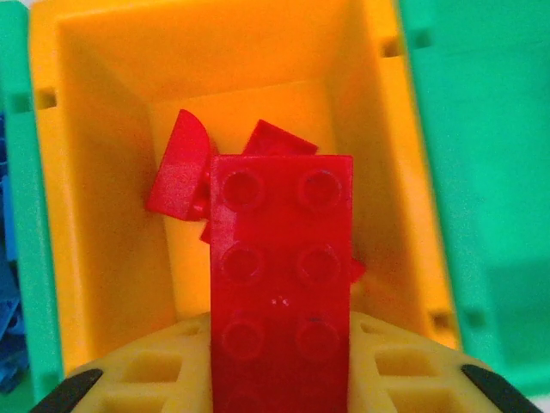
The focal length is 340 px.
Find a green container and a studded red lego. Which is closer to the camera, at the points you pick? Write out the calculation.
Green container: at (479, 53), depth ≈ 18.2 cm
Studded red lego: at (281, 221), depth ≈ 6.9 cm
Depths: 6.9 < 18.2
Closer to the camera: studded red lego
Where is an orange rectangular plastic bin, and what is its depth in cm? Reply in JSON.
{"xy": [304, 66], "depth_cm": 16.3}
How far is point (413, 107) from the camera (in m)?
0.11
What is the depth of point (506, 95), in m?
0.18
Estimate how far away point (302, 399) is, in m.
0.07
